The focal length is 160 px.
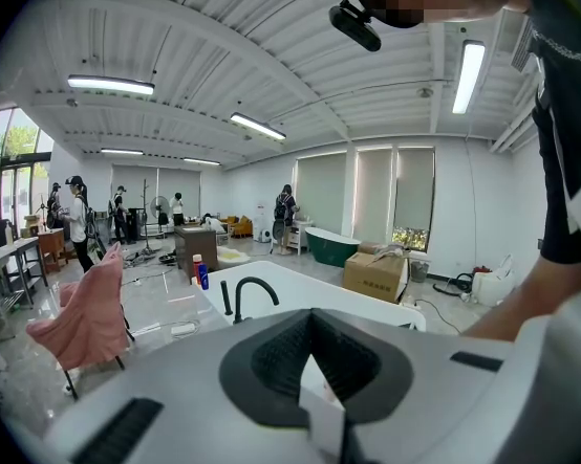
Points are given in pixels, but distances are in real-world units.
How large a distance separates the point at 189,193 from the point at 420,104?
6924mm

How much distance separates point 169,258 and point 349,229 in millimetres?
3850

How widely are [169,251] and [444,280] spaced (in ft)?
19.410

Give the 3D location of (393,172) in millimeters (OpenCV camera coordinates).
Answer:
(2111, -1260, 2758)

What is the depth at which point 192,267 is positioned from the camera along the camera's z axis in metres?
2.101

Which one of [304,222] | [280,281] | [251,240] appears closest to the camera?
[280,281]

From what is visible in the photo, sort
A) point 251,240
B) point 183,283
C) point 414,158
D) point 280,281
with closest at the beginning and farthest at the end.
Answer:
point 280,281
point 183,283
point 414,158
point 251,240

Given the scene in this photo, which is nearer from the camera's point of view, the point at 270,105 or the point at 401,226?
the point at 270,105

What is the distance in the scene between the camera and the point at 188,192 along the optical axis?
5.369 meters

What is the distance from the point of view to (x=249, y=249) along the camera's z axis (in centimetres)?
400.3

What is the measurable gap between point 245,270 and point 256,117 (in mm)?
2942

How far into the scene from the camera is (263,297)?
1.475 meters

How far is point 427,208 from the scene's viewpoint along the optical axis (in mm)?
2438

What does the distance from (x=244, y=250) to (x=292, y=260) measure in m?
1.304

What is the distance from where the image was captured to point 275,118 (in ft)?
8.702

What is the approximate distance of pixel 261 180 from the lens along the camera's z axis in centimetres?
516.0

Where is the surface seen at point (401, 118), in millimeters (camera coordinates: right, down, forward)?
(1933, -2073, 2081)

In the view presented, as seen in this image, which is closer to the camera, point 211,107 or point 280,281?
point 280,281

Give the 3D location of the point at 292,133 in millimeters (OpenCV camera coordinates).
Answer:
(-2, -2356, 3440)

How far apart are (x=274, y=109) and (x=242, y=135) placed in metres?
1.089

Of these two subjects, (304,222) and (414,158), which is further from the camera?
(304,222)

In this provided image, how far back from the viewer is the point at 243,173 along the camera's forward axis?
5528 millimetres

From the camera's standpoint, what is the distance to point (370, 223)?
10.577ft
